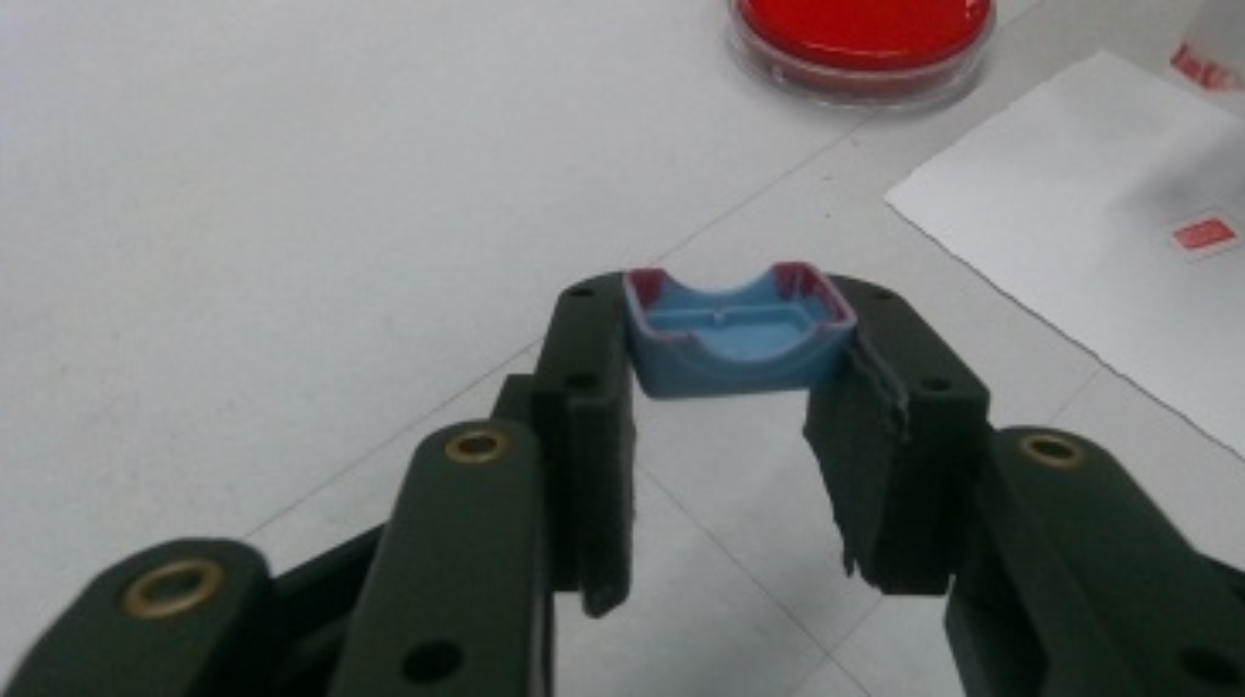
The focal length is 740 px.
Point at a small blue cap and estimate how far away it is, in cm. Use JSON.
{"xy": [736, 328], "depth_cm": 8.2}
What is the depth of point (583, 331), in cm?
8.1
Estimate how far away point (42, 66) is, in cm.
23.1
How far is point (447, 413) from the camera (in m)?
0.161
